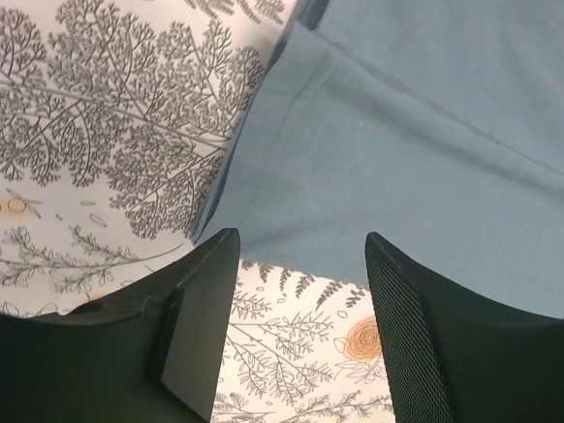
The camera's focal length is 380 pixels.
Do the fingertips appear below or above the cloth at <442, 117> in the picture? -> below
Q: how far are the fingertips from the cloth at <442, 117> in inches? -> 4.7 in
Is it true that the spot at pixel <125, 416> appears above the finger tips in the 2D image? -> no
